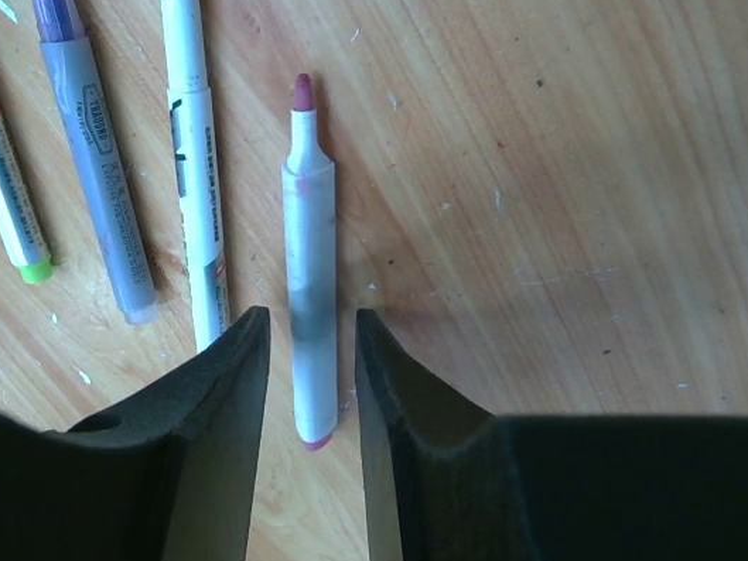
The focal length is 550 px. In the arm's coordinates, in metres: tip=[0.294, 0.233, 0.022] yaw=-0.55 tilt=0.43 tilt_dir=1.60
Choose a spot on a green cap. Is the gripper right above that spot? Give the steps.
Green cap: at (38, 272)
Going straight down, the gripper lands at: (311, 323)
Error right in the picture ≈ -0.086 m
Error up in the picture ≈ 0.002 m
Picture right, in the arm's axes = (cos(yaw), sin(yaw)) = (cos(-0.55), sin(-0.55)) = (0.853, -0.523)
Picture up, in the arm's axes = (-sin(yaw), cos(yaw)) = (0.523, 0.853)
Move = error right × picture right + error up × picture up = -0.086 × (0.853, -0.523) + 0.002 × (0.523, 0.853) = (-0.072, 0.047) m
Target = tip + move = (0.294, 0.233) + (-0.072, 0.047) = (0.222, 0.280) m
Distance to move = √((-0.072)² + 0.047²) = 0.086 m
Lined up (within 0.02 m)? 0.086 ≥ 0.02, so no
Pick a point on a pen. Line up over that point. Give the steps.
Pen: at (67, 52)
Going straight down, the gripper lands at: (311, 323)
Error right in the picture ≈ -0.057 m
Error up in the picture ≈ 0.067 m
Picture right, in the arm's axes = (cos(yaw), sin(yaw)) = (cos(-0.55), sin(-0.55)) = (0.853, -0.523)
Picture up, in the arm's axes = (-sin(yaw), cos(yaw)) = (0.523, 0.853)
Move = error right × picture right + error up × picture up = -0.057 × (0.853, -0.523) + 0.067 × (0.523, 0.853) = (-0.014, 0.087) m
Target = tip + move = (0.294, 0.233) + (-0.014, 0.087) = (0.280, 0.320) m
Distance to move = √((-0.014)² + 0.087²) = 0.088 m
Lined up before the move (within 0.02 m)? 0.088 ≥ 0.02, so no
